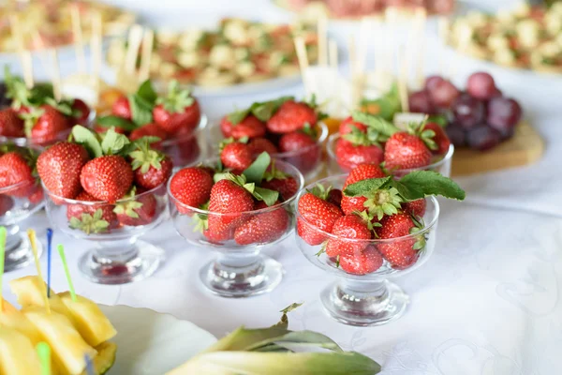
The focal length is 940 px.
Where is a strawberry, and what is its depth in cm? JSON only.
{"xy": [62, 168], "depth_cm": 65.7}
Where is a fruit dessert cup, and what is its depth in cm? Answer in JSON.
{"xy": [369, 237], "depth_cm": 60.1}
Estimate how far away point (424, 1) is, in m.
1.231
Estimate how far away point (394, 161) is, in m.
0.699
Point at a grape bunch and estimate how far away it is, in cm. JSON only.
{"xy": [469, 110], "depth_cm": 84.0}
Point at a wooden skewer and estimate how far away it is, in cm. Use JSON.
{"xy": [78, 38], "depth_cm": 94.8}
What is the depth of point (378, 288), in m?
0.662
